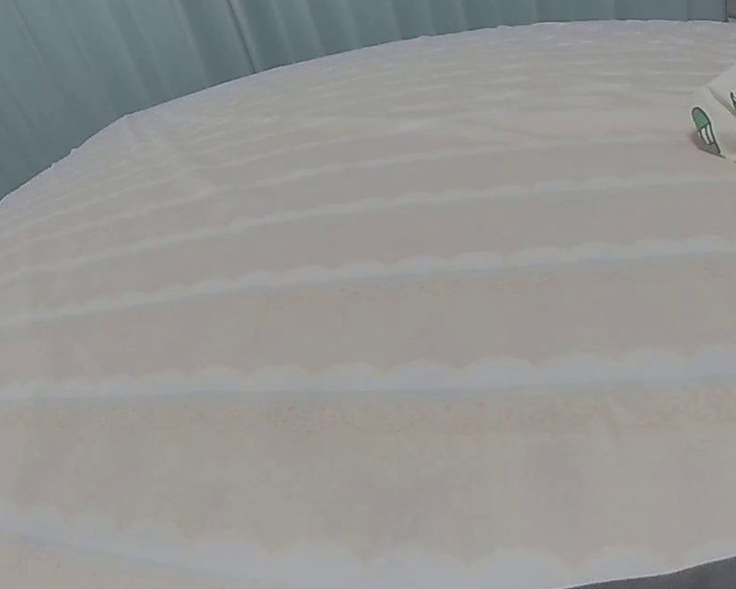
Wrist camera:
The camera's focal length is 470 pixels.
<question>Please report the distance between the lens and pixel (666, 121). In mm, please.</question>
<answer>around 364 mm</answer>
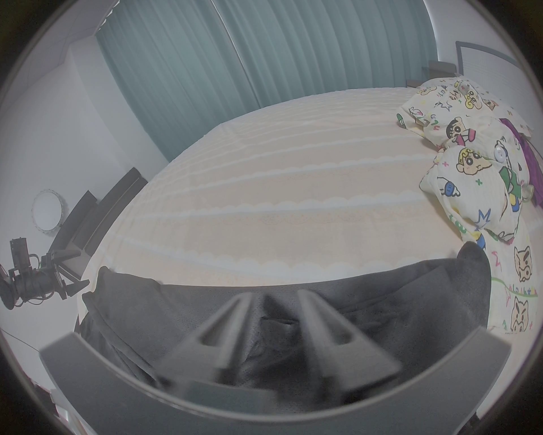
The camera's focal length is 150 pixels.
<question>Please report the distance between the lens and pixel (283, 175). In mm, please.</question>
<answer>around 216 mm</answer>
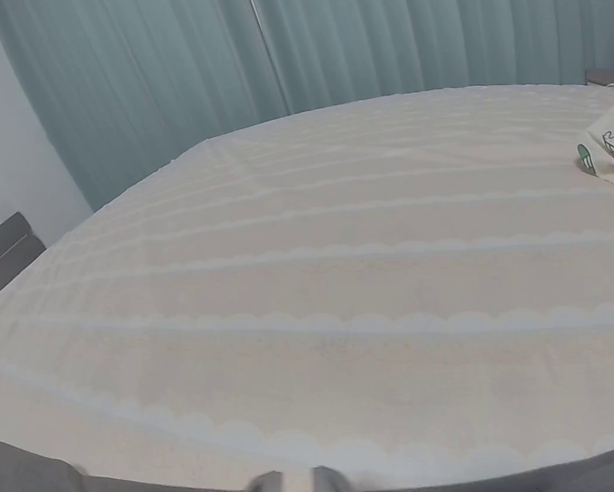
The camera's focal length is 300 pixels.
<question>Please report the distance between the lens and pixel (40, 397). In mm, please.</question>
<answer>around 180 mm</answer>
